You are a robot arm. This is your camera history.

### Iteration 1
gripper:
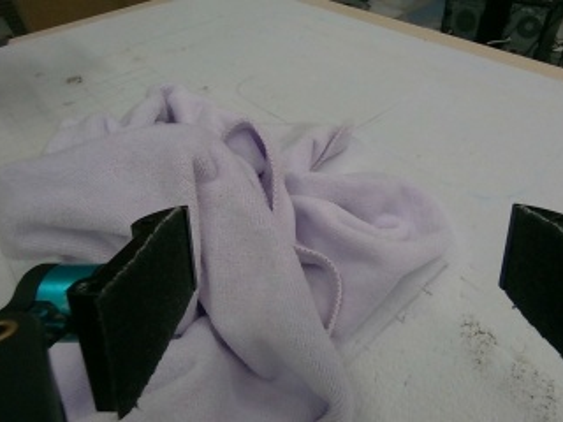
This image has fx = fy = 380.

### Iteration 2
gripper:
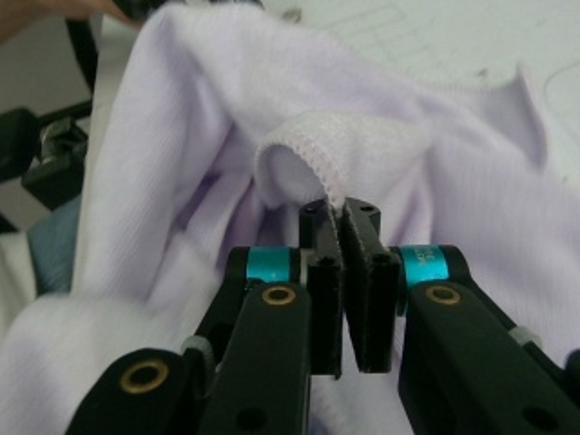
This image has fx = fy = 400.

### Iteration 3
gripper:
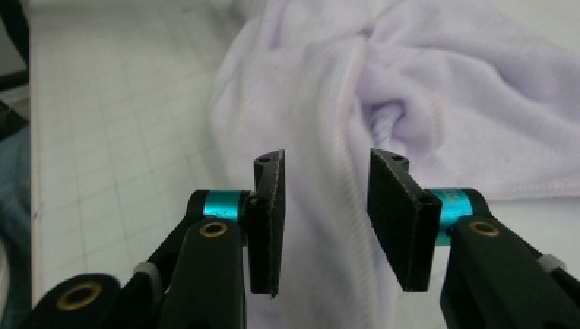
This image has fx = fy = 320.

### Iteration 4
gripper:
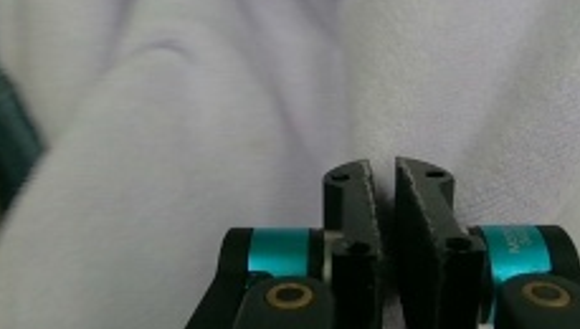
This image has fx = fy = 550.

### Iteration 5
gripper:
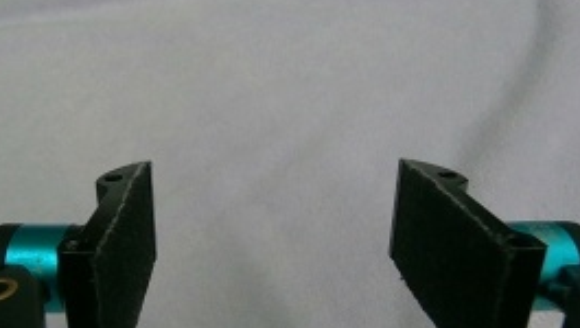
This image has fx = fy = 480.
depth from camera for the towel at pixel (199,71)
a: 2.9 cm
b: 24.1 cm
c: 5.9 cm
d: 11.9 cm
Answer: b
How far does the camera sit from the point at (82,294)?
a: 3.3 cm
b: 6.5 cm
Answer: b
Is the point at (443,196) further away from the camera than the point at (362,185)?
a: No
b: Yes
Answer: a
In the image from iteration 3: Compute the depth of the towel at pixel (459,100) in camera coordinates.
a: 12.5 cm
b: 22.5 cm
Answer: b
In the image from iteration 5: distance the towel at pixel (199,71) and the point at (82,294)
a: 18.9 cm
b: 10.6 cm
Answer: a
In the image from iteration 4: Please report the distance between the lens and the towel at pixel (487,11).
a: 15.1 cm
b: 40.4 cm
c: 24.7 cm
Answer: a
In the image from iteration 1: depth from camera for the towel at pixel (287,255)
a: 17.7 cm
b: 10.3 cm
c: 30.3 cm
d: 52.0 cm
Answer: a
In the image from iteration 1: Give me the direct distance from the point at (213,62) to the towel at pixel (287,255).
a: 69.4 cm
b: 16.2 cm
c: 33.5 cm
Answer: c
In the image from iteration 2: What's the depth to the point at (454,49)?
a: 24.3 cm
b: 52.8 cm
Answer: a
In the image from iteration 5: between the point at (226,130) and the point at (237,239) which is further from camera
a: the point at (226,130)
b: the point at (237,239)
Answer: a
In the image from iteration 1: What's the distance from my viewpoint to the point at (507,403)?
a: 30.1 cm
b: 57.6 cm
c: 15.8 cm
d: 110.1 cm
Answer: c
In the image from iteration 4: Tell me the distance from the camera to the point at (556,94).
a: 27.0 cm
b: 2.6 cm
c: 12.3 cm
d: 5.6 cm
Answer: c
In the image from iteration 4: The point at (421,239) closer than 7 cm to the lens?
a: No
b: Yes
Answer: a
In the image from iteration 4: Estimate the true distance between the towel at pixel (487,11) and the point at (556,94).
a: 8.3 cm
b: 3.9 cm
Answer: b
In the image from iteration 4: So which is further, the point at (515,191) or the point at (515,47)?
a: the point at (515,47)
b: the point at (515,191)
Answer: a
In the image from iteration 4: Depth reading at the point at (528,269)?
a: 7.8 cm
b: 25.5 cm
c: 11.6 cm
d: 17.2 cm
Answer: a
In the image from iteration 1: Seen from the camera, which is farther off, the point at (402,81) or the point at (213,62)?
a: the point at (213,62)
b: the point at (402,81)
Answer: a
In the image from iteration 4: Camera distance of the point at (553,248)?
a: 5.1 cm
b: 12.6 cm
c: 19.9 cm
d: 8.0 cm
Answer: d
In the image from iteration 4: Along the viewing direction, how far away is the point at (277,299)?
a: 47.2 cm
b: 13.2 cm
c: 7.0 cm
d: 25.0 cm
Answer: c
